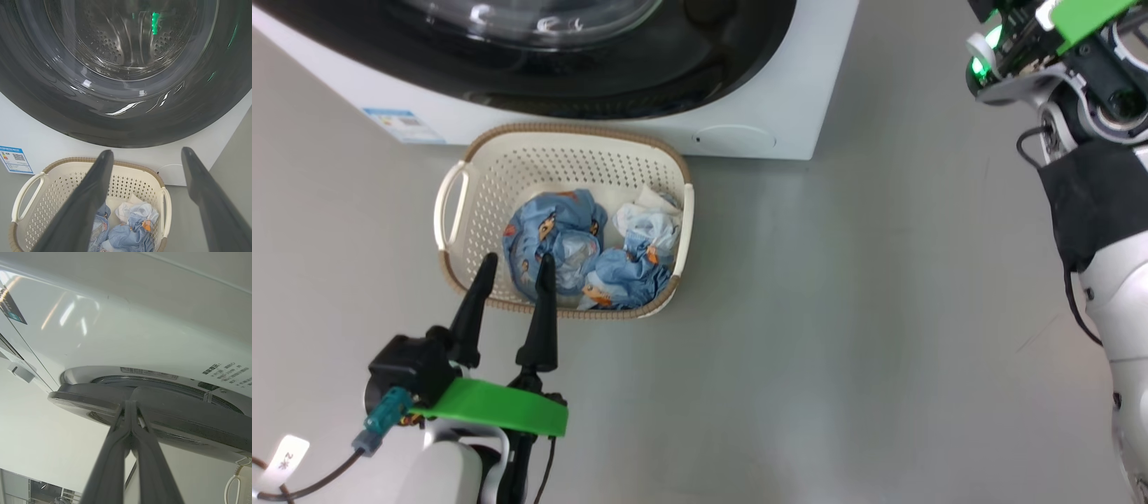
1. What's the distance from my viewpoint to the basket at (68, 161)?
About 44.8 centimetres.
2. please estimate depth for the spot at (77, 10)
Maybe 29.6 centimetres.
3. Depth to the spot at (165, 101), please.
About 32.0 centimetres.
4. Would you say the spot at (87, 36) or the spot at (17, 174) is farther from the camera?
That would be the spot at (17, 174).
5. Guess how far the spot at (121, 121) is from the lens.
34.0 centimetres from the camera.
